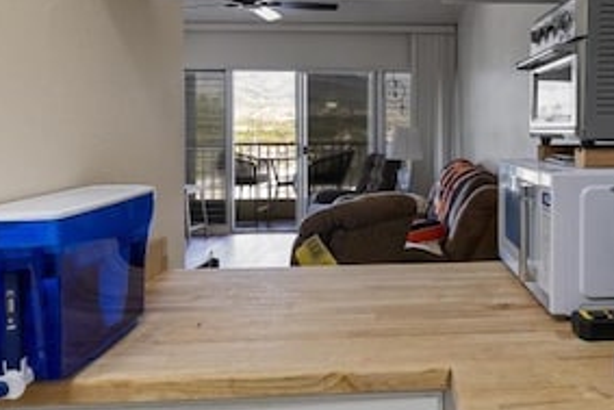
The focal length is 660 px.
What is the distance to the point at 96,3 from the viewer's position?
1.51 m

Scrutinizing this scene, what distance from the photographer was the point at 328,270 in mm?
1770

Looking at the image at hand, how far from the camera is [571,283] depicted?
120 centimetres

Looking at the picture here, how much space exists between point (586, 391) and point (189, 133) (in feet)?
22.5

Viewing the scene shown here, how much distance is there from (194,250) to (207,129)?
1.45 meters

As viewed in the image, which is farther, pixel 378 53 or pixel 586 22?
pixel 378 53

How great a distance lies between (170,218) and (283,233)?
549cm

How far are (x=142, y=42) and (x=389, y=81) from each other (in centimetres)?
570

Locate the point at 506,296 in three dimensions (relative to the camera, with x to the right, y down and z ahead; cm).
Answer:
(45, 20, 145)

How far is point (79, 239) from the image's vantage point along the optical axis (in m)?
1.13

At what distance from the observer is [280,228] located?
7749 millimetres

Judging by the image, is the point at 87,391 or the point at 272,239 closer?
the point at 87,391

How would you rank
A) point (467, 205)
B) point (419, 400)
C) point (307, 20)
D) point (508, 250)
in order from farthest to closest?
1. point (307, 20)
2. point (467, 205)
3. point (508, 250)
4. point (419, 400)

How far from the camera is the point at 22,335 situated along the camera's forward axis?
44.0 inches

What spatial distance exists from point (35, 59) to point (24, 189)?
23cm

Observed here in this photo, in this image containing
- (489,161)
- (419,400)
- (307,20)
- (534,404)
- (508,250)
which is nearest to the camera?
(534,404)

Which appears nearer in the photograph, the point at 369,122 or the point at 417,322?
the point at 417,322

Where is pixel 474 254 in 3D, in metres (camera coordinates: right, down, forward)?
(0.75, 0.22, 2.89)

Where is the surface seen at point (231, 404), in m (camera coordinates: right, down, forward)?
(-0.11, 0.31, 1.12)

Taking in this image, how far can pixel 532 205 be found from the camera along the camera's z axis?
4.49 feet

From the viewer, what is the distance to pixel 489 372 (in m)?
1.02

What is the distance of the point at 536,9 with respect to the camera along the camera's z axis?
10.5 feet

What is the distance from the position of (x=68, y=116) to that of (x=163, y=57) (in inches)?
24.8
